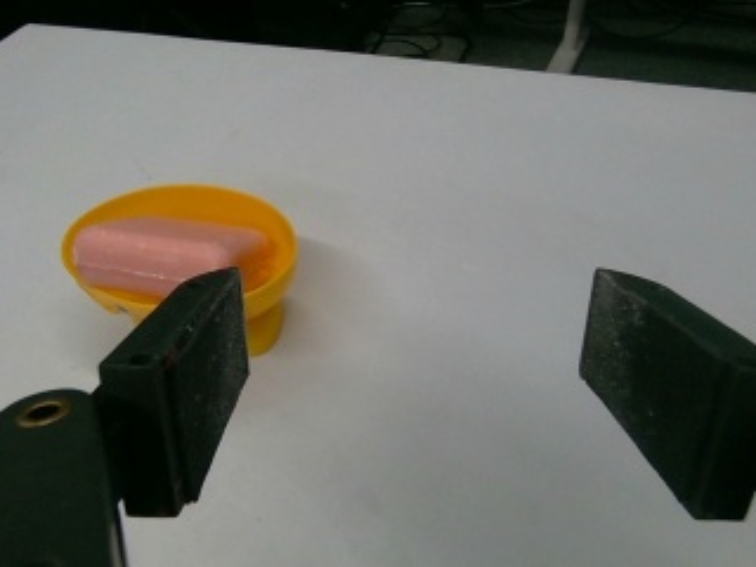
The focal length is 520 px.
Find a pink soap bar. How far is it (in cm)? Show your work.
Location: (142, 253)
Opposite edges: (74, 257), (258, 257)
Size in the image = 258 − 74 = 184 px
Physical size ≈ 8.1 cm
Distance from the camera = focal length × physical size / size in the image = 520 × 8.1 / 184 = 22.9 cm
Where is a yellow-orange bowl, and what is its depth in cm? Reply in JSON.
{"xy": [209, 204], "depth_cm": 26.9}
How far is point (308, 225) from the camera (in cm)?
31.8
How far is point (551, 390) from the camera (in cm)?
23.4
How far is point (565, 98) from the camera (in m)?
0.361
